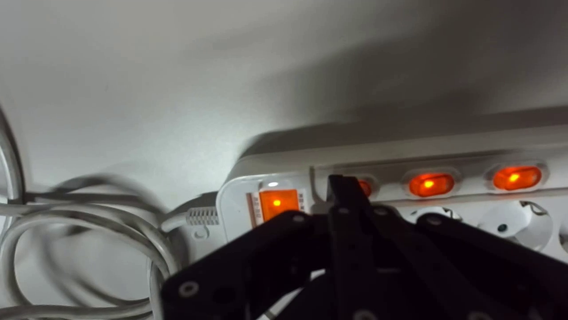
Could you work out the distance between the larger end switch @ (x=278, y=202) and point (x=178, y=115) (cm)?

8.7

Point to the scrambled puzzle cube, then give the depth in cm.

Scrambled puzzle cube not found

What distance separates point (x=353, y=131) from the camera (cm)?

20.4

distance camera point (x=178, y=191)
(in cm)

22.8

